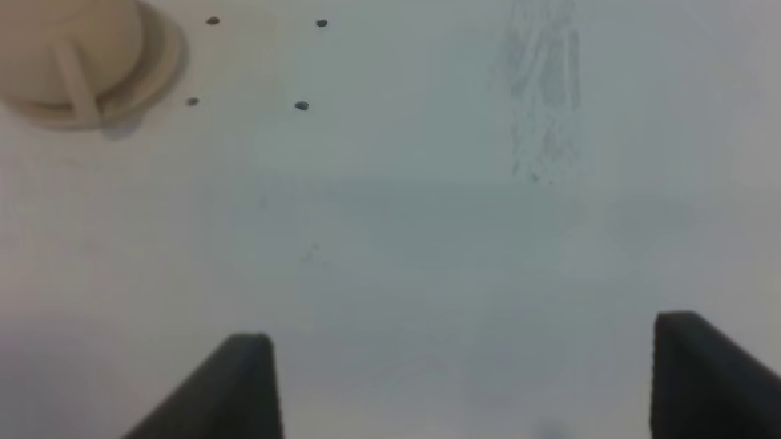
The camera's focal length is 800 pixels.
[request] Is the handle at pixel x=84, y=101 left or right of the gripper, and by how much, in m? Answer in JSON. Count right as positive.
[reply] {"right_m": -0.192}
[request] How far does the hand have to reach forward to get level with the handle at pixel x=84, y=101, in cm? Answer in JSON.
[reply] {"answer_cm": 32.9}
